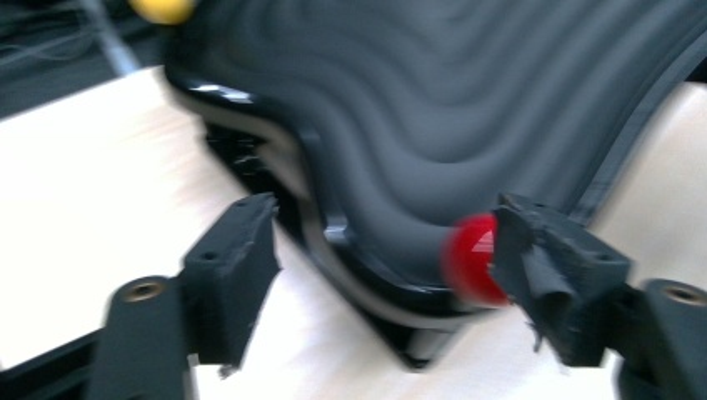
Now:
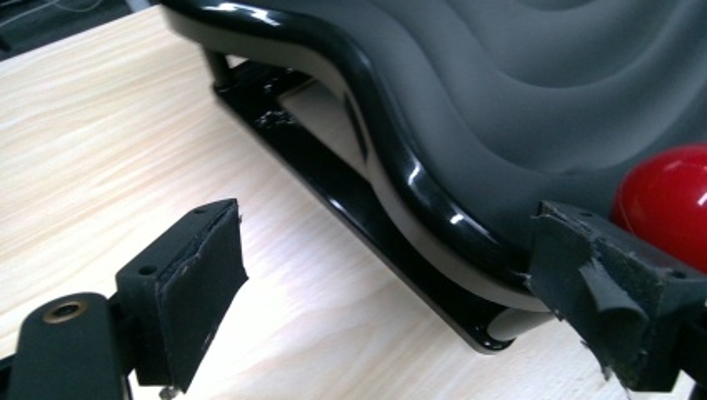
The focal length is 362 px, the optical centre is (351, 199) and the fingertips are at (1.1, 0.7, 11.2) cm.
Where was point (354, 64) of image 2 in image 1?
[309, 138]
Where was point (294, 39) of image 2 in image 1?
[263, 115]
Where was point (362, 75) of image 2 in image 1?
[315, 147]
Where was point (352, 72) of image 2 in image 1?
[307, 144]
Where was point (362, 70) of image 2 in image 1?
[315, 144]
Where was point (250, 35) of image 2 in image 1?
[231, 110]
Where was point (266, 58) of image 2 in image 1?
[243, 128]
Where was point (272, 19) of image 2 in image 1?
[246, 98]
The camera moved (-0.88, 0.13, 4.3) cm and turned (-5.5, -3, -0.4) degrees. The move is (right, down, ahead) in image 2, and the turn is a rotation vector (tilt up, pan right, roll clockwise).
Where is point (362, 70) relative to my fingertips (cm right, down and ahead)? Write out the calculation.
Match in image 1: (315, 144)
Lens distortion: small
With the camera's turn undone = (315, 144) rotated by (5.5, 3, 0.4) degrees = (334, 108)
Disparity in y = 108 - 70 = 38 px
Pixels from centre = 108 - 199 = -91 px
Depth = (focal length · move down - pixels from centre · move ahead) / disparity = (362 · 0.13 - (-91) · 4.3) / 38 = (47.06 - (-391.3)) / 38 = 438.36 / 38 = 11.5 cm
Right of the camera = (x - centre x) · depth / focal length = (362 - 351) · 11.5 / 362 = 0.3 cm
Down from the camera = (y - centre y) · depth / focal length = (70 - 199) · 11.5 / 362 = -4.1 cm
Offset = (right, down, depth) - fingertips = (0.3, -4.1, 11.5) - (1.1, 0.7, 11.2) = (-0.8, -4.8, 0.3) cm
Between the fingers? no
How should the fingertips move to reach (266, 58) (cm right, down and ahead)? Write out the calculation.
Match in image 1: (243, 128)
Lens distortion: small
With the camera's turn undone = (243, 128) rotated by (5.5, 3, 0.4) degrees = (262, 92)
Disparity in y = 92 - 58 = 34 px
Pixels from centre = 92 - 199 = -107 px
Depth = (focal length · move down - pixels from centre · move ahead) / disparity = (362 · 0.13 - (-107) · 4.3) / 34 = (47.06 - (-460.1)) / 34 = 507.16 / 34 = 14.9 cm
Right of the camera = (x - centre x) · depth / focal length = (266 - 351) · 14.9 / 362 = -3.5 cm
Down from the camera = (y - centre y) · depth / focal length = (58 - 199) · 14.9 / 362 = -5.8 cm
Offset = (right, down, depth) - fingertips = (-3.5, -5.8, 14.9) - (1.1, 0.7, 11.2) = (-4.6, -6.5, 3.7) cm
Between the fingers? no
